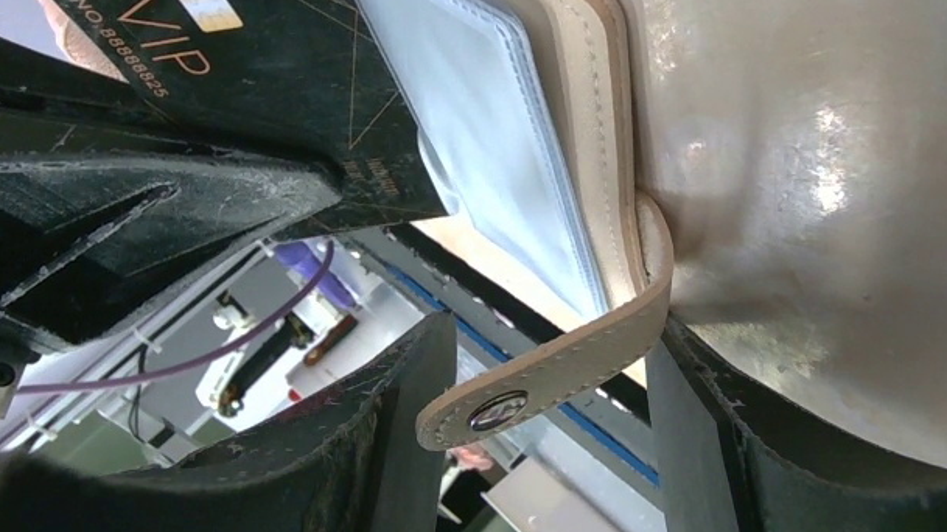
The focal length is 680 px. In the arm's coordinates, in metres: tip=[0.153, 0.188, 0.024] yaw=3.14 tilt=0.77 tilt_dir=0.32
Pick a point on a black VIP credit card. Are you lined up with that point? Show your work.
Black VIP credit card: pixel (227, 25)
Going straight down, the gripper lands at: (579, 293)
Gap right in the picture ≈ -0.076 m
Gap up in the picture ≈ 0.044 m
Picture right, in the arm's axes = (cos(yaw), sin(yaw)) = (cos(3.14), sin(3.14)) = (-1.000, 0.002)
Picture up, in the arm's axes = (-sin(yaw), cos(yaw)) = (-0.002, -1.000)
Move = gap right · picture right + gap up · picture up = -0.076 · (-1.000, 0.002) + 0.044 · (-0.002, -1.000) = (0.076, -0.044) m
Goal = tip + move = (0.153, 0.188) + (0.076, -0.044) = (0.229, 0.144) m
Length of the move = √(0.076² + (-0.044)²) = 0.088 m
Lined up (within 0.02 m)? 0.088 ≥ 0.02, so no
